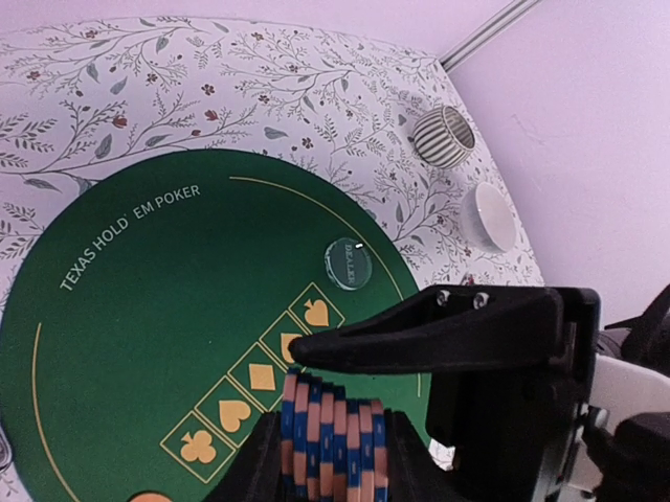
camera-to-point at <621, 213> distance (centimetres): 58.0
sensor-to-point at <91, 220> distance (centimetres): 27.1
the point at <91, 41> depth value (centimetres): 30.9
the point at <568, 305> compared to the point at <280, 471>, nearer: point at <280, 471>
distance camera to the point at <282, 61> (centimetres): 46.4
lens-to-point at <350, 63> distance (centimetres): 55.1
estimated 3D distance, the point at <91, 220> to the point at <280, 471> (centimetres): 29.9
